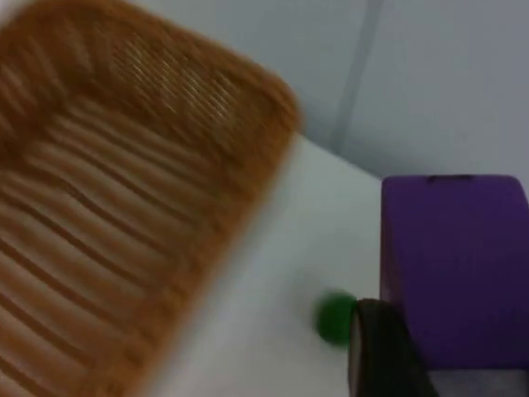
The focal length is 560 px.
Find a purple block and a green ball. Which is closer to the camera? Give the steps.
Purple block: pixel (463, 248), depth: about 11.3 cm
Green ball: pixel (335, 308), depth: about 46.4 cm
Compare the depths: 11.3 < 46.4
Closer: purple block
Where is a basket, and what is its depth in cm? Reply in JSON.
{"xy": [118, 145], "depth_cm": 58.9}
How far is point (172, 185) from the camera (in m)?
0.563
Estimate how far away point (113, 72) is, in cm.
61.3
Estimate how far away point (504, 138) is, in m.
0.512
